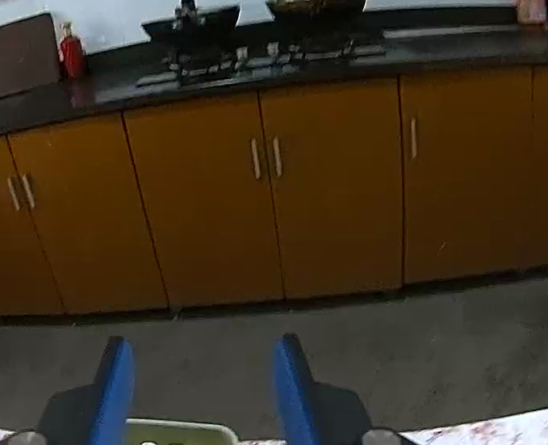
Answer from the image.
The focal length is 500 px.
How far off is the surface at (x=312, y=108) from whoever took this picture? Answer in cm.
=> 131.7 cm or so.
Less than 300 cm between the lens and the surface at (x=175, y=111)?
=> Yes.
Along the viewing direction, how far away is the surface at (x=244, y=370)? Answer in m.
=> Depth: 1.406 m.
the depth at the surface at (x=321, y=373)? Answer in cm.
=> The camera is 135.8 cm from the surface at (x=321, y=373).
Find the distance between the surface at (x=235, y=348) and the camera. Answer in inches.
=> I'd say 58.9 in.
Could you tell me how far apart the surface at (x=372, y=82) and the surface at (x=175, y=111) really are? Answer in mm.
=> Just about 542 mm.
